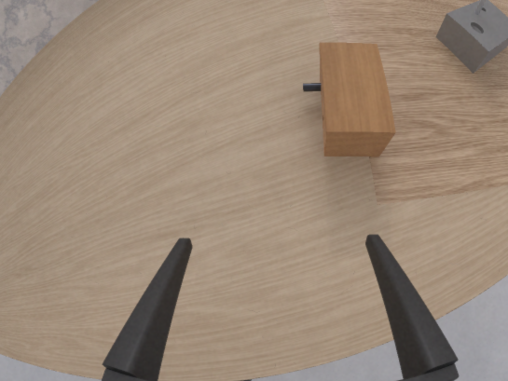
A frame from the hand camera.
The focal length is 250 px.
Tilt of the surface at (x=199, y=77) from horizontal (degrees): 0 degrees
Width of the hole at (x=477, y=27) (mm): 22 millimetres
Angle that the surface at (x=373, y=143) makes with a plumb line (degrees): 0 degrees
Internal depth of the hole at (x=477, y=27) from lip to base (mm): 6 millimetres
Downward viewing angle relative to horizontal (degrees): 72 degrees
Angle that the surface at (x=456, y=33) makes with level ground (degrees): 90 degrees
